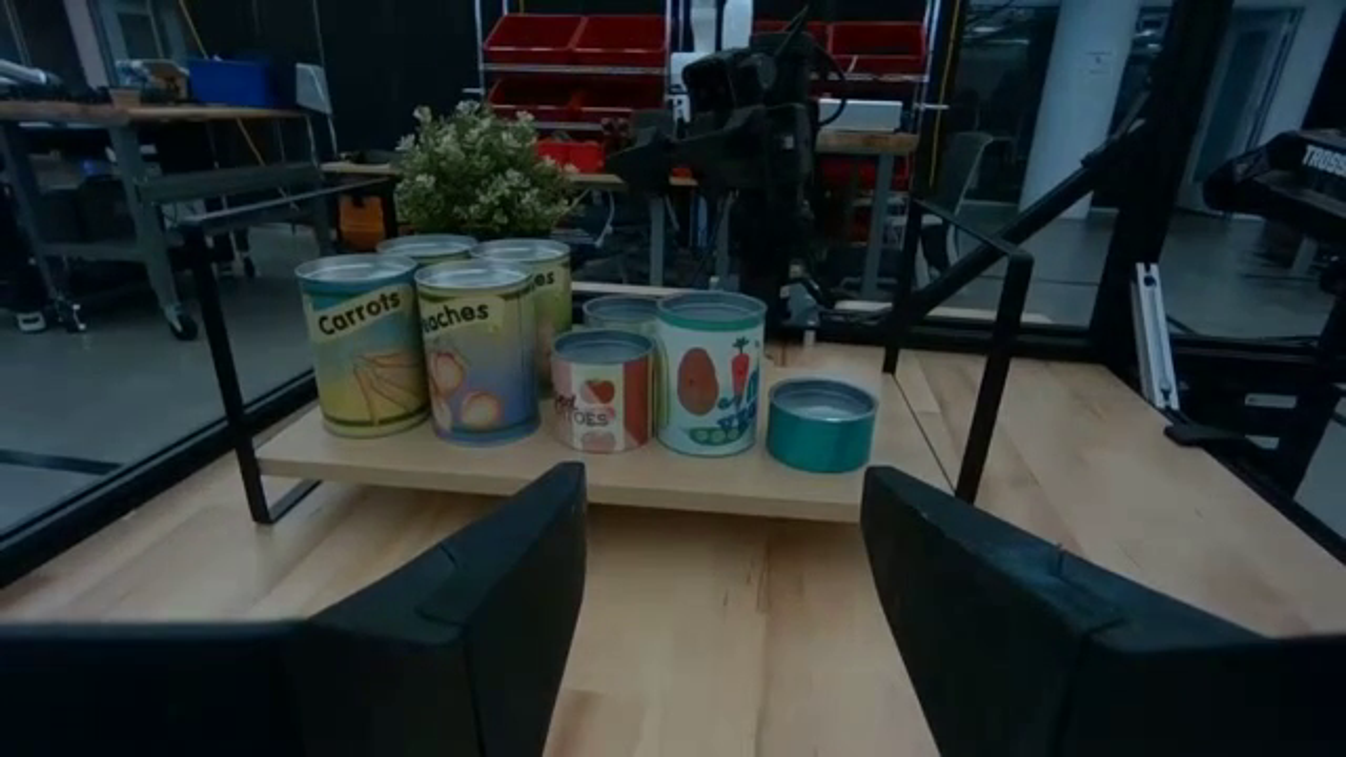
**Please work out how wide the low teal can seen at 825,411 is. Round it. Tell me briefly.**
Something like 6 cm.

**From where this photo was taken, how far away is the labelled can seen at 358,291? Round it. Tell me briefly.**
I'd say 38 cm.

**What's the depth of the low teal can seen at 825,411 in this frame? Round it. Tell me briefly.**
About 40 cm from the camera.

**what is distance of the green-labelled can seen at 539,255 to the camera
Round it. Tell me briefly.**
45 cm, roughly.

